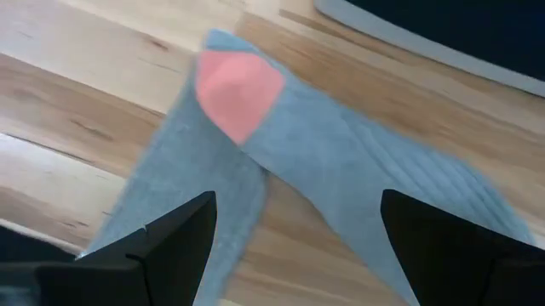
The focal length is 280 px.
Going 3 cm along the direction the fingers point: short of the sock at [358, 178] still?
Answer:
Yes.
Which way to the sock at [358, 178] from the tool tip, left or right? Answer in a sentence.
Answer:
For alignment with the sock at [358, 178], the direction of travel is right.
